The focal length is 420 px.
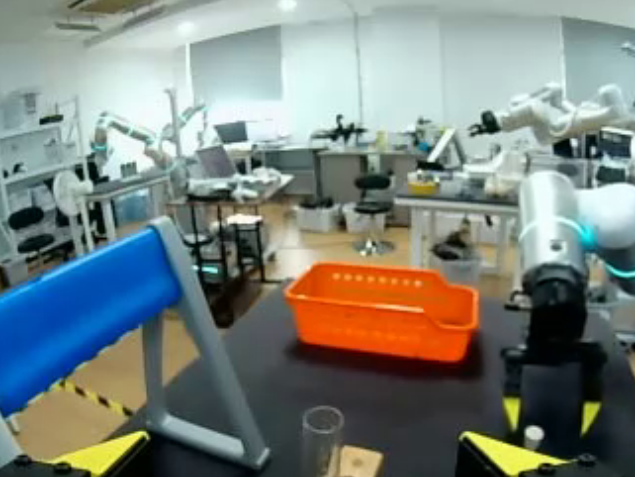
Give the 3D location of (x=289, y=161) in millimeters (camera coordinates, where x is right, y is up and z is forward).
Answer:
(-365, 1043, 5601)

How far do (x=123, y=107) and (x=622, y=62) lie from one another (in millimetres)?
6580

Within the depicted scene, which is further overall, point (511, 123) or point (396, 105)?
point (396, 105)

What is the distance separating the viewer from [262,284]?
2.850 meters

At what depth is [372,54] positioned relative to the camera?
496.2 cm

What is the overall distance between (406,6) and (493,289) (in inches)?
149.77

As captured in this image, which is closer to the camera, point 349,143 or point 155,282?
point 155,282

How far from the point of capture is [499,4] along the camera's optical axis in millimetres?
4093

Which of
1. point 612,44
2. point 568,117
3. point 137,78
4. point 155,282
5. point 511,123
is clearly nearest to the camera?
point 155,282

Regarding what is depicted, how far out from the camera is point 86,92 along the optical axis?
4.552 metres

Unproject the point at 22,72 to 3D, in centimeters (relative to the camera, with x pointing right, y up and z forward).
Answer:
(-330.0, 202.2, 366.4)

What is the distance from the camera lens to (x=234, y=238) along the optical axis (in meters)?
2.859

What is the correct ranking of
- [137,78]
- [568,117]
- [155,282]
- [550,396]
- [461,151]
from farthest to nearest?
[137,78] → [461,151] → [568,117] → [550,396] → [155,282]

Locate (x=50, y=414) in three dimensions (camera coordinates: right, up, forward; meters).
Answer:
(-1.223, -0.775, 1.511)

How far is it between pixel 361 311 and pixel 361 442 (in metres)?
0.202

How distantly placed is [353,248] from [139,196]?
10.375 feet

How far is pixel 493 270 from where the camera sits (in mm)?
2874

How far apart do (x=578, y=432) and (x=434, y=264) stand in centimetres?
218.2

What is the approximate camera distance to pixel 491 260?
3035 millimetres

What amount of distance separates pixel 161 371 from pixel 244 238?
2636 mm

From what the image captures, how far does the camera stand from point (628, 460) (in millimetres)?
343

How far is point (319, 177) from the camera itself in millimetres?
4323
